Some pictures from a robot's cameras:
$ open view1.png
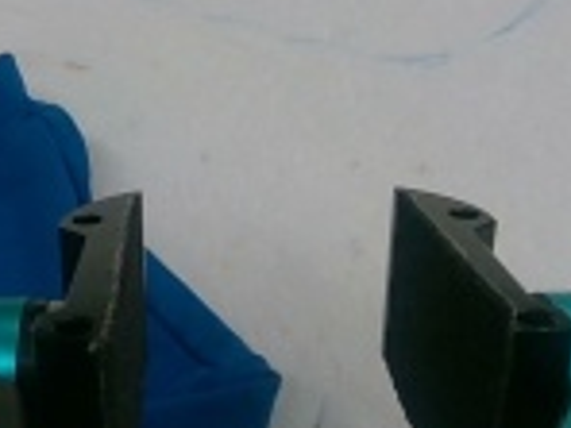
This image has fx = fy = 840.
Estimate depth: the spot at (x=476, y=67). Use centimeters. 18.0 centimetres
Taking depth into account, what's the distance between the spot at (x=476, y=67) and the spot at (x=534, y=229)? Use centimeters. 4.0 centimetres
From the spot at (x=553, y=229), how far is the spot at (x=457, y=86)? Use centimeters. 3.8 centimetres
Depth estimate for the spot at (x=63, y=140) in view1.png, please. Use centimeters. 15.4 centimetres
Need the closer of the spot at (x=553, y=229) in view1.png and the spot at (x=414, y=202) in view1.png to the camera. the spot at (x=414, y=202) in view1.png
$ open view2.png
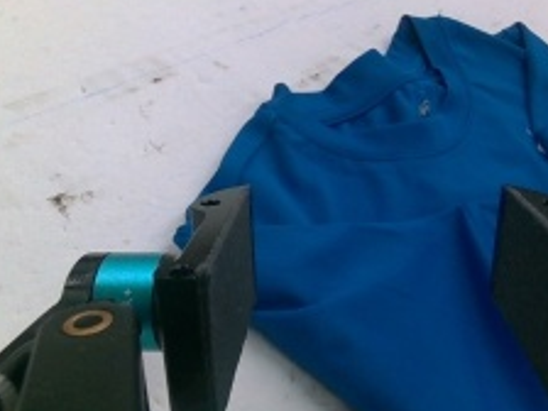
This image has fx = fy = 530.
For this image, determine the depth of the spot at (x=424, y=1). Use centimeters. 35.5 centimetres
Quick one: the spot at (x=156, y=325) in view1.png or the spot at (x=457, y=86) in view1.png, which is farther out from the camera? the spot at (x=457, y=86) in view1.png
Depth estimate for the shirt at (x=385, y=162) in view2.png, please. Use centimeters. 22.2 centimetres
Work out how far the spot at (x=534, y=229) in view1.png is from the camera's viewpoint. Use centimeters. 15.6 centimetres
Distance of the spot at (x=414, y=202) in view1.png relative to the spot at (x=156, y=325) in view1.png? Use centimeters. 5.8 centimetres
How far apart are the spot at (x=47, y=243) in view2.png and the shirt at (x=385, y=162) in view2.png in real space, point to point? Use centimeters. 13.1 centimetres
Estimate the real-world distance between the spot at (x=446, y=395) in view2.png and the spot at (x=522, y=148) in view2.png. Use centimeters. 15.8 centimetres
